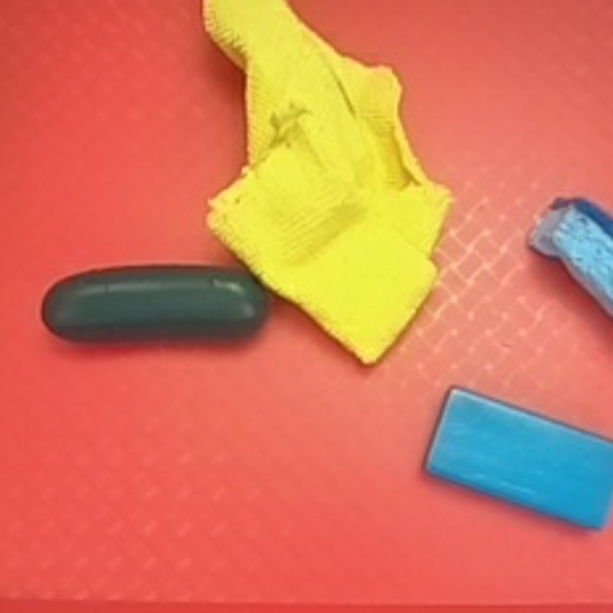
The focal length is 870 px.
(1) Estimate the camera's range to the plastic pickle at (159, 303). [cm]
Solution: Approximately 28 centimeters.
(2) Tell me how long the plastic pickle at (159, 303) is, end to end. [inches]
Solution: Approximately 3 inches.
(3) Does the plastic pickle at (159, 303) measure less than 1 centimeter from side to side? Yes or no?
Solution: No.
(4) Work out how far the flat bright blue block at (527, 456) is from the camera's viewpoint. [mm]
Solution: Approximately 281 millimeters.
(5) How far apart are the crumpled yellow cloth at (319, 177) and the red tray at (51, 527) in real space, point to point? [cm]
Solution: Approximately 14 centimeters.
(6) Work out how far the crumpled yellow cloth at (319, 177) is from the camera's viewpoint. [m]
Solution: Approximately 0.26 meters.
